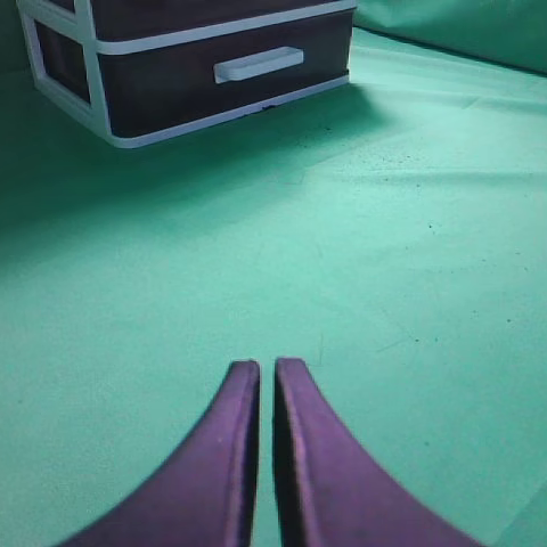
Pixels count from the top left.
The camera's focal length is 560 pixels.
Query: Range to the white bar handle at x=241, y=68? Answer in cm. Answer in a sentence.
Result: The camera sees the white bar handle at x=241, y=68 at a depth of 58.5 centimeters.
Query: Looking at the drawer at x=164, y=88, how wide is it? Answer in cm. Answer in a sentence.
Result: Side to side, the width of the drawer at x=164, y=88 is about 7.7 centimeters.
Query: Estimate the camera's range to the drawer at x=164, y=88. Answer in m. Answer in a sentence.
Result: The drawer at x=164, y=88 lies at roughly 0.568 meters from the camera.
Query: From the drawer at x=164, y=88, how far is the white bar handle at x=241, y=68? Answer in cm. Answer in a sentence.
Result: The real-world distance between the drawer at x=164, y=88 and the white bar handle at x=241, y=68 is approximately 8.2 centimeters.
